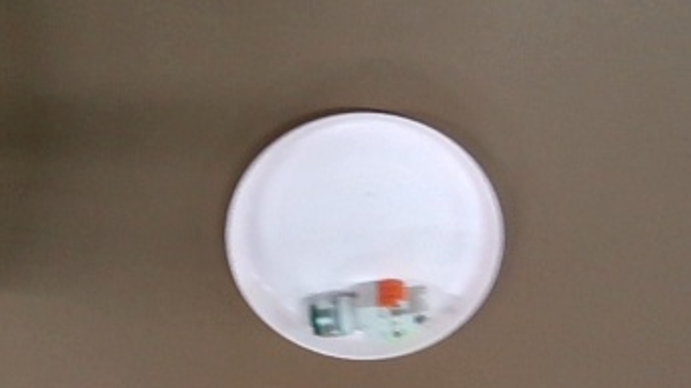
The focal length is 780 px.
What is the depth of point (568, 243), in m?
0.55
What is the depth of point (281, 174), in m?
0.52
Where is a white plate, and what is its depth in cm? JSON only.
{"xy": [356, 199], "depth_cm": 52.9}
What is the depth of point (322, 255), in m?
0.55
